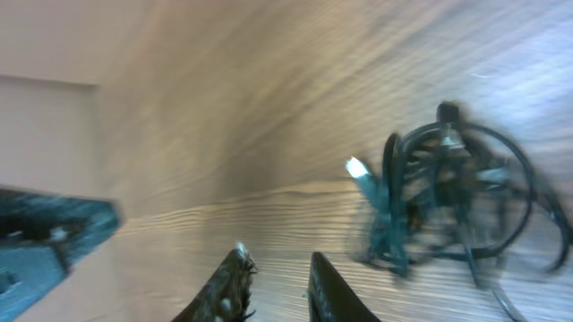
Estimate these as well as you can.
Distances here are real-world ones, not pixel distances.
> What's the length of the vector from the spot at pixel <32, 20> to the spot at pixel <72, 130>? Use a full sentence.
From the spot at pixel <32, 20> to the spot at pixel <72, 130> it is 0.350m.
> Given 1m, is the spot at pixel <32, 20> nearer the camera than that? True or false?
true
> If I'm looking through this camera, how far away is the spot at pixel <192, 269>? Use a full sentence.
The range from the camera to the spot at pixel <192, 269> is 0.494m.
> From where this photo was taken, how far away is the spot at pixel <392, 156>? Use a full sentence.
The camera's distance to the spot at pixel <392, 156> comes out to 0.239m.
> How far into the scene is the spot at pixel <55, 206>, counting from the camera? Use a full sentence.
By my estimate, the spot at pixel <55, 206> is 0.154m from the camera.
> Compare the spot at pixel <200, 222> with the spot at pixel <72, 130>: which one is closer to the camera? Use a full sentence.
Of the spot at pixel <200, 222> and the spot at pixel <72, 130>, the one in front from the camera's view is the spot at pixel <200, 222>.
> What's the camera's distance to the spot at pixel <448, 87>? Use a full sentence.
The picture puts the spot at pixel <448, 87> at a depth of 0.209m.
